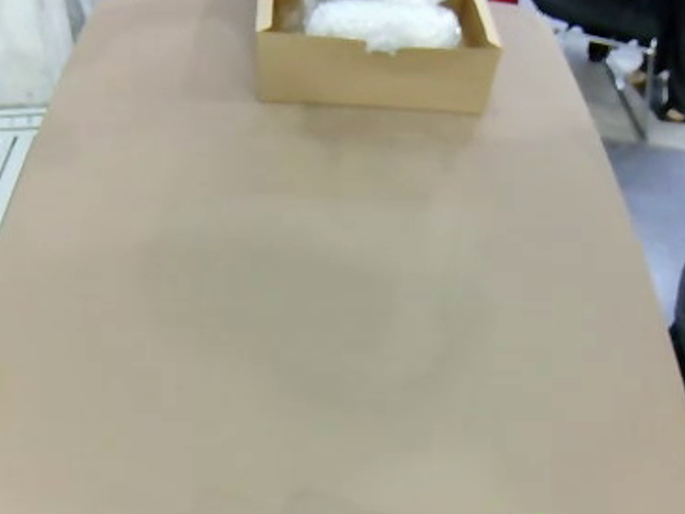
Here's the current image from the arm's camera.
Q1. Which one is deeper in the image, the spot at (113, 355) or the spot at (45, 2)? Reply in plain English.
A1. The spot at (45, 2) is the farther one.

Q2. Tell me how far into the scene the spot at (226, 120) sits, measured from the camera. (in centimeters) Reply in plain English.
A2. It's about 68.5 cm away.

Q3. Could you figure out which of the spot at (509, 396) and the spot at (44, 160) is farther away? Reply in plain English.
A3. The spot at (44, 160), it's more distant.

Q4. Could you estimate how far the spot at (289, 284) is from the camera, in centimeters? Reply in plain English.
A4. Looks like 55.7 cm.

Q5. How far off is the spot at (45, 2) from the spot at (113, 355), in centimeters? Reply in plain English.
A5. Just about 162.0 cm.

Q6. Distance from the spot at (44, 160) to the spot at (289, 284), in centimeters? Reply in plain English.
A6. Around 29.2 cm, point to point.

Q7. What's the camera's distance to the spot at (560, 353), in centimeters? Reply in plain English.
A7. 53.3 cm, roughly.

